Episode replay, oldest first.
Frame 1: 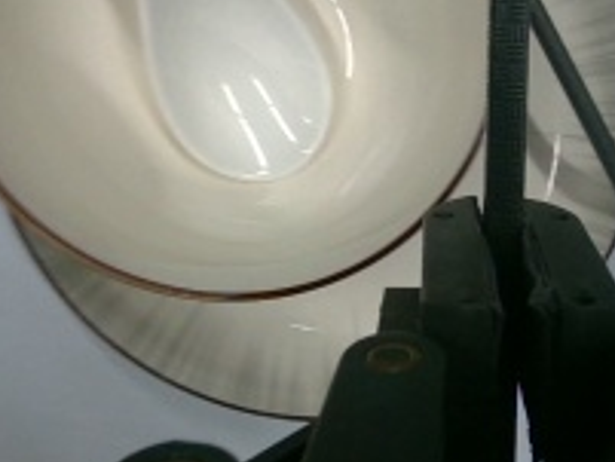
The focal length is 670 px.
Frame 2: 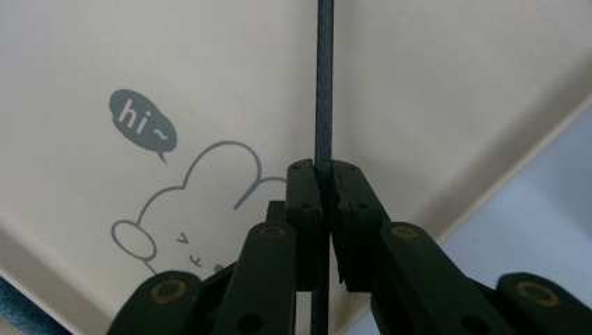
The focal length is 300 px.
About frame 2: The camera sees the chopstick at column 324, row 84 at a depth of 0.096 m.
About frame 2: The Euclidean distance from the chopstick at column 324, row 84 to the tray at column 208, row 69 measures 0.049 m.
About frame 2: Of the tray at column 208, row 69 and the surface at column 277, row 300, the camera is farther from the tray at column 208, row 69.
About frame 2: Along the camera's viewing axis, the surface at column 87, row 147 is 0.127 m out.
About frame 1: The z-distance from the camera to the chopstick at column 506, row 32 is 0.086 m.
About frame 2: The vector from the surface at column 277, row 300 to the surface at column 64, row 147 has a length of 0.126 m.
